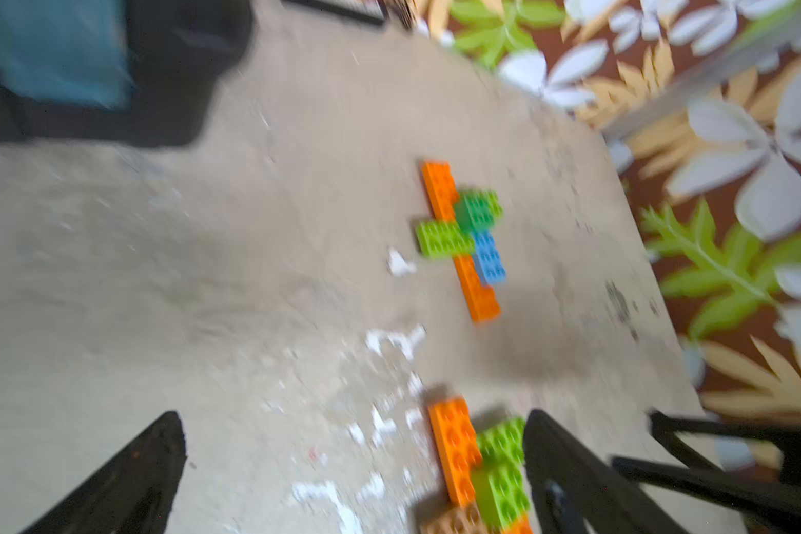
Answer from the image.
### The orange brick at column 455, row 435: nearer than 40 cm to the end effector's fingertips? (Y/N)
Y

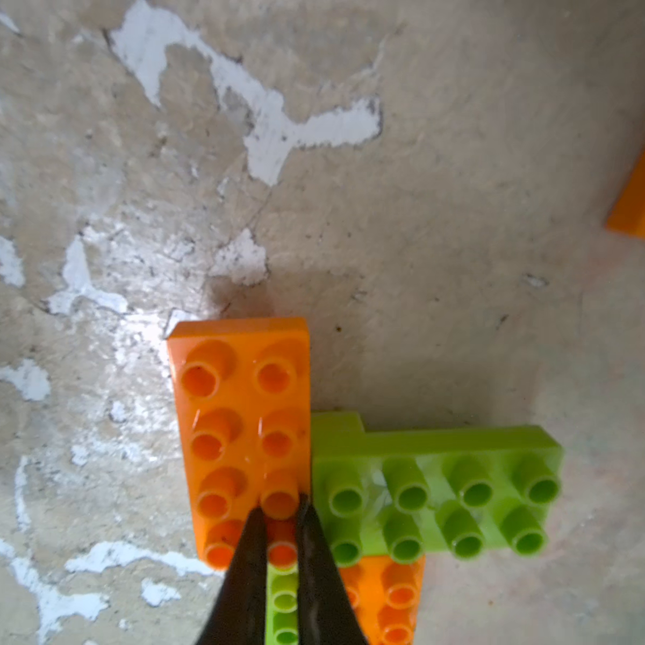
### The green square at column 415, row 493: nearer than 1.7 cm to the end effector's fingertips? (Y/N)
N

